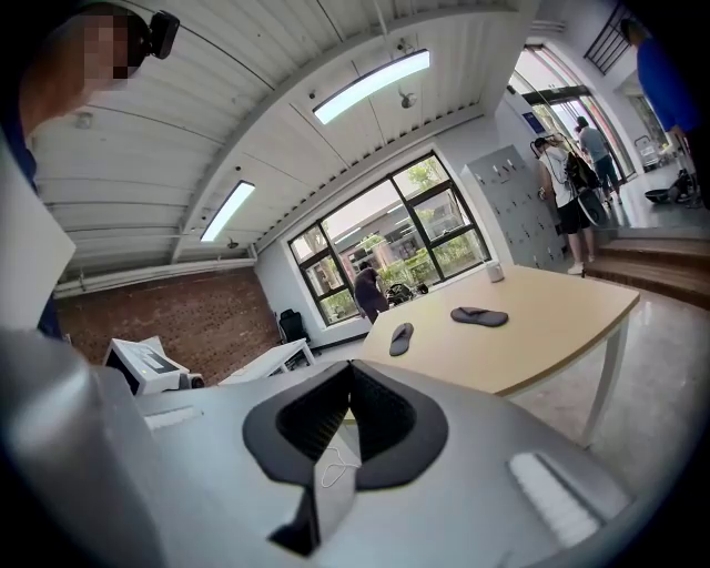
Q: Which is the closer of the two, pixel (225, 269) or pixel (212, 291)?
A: It's pixel (212, 291).
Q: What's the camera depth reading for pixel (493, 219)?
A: About 5.8ft.
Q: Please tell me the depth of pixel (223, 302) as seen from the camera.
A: Maybe 9.1ft.
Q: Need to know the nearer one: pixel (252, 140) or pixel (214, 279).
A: Pixel (252, 140), by the look of it.
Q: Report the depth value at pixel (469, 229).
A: 8.0ft, roughly.
